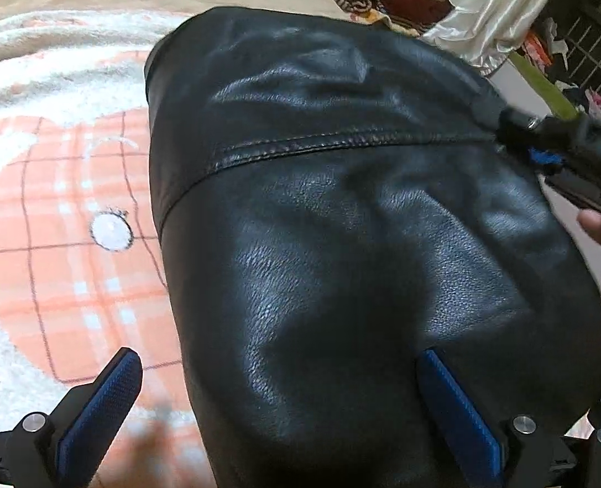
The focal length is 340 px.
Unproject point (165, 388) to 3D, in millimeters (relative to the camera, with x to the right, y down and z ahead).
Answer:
(-64, 69, 143)

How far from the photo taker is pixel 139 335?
0.509 ft

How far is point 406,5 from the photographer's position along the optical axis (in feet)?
4.323

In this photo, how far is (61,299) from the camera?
0.145 m

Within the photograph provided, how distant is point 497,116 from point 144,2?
0.587 meters

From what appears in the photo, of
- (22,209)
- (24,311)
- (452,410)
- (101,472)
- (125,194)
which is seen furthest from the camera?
(125,194)

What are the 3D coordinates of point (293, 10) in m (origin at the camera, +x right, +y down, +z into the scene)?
(-0.006, -0.563, 0.681)

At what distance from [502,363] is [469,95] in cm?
15.3

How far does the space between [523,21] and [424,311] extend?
195.4 cm

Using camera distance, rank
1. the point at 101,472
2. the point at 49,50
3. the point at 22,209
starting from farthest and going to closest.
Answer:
the point at 49,50, the point at 22,209, the point at 101,472

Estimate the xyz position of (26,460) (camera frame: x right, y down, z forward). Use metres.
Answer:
(-0.057, 0.045, 0.043)

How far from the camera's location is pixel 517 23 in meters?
1.212

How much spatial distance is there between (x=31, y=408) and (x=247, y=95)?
0.572 feet

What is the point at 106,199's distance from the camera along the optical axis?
0.196 metres

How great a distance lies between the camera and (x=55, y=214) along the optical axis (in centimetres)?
17.1

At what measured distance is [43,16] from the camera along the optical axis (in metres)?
0.277

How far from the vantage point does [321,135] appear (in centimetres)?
13.0

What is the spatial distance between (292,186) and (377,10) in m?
1.622

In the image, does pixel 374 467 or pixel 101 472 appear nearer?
pixel 374 467

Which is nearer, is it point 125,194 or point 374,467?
point 374,467

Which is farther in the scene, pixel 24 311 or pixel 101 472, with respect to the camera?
pixel 24 311

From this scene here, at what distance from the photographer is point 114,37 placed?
0.304 m
